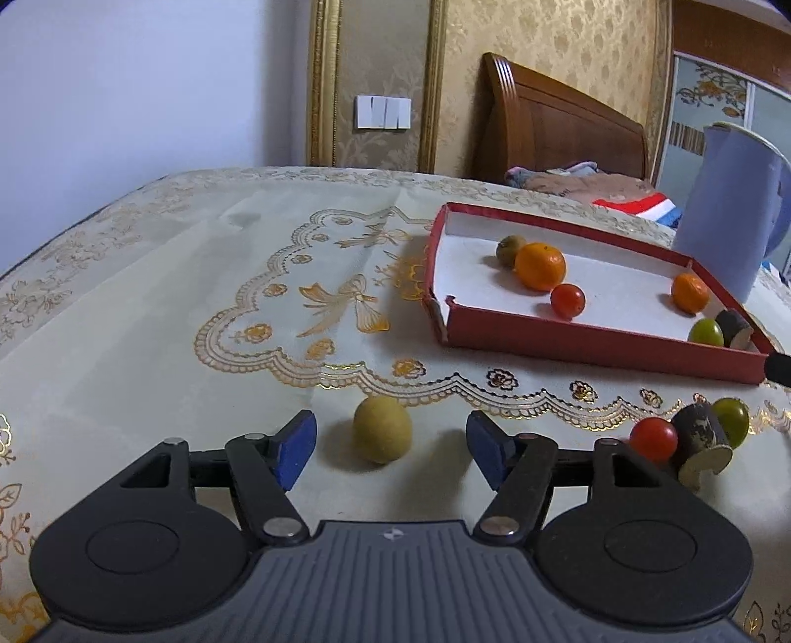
is the yellow fruit over 0.6 inches wide
Answer yes or no. yes
Work out how far the tray is from the camera's viewpoint. Round it. Write numbers in words. eight inches
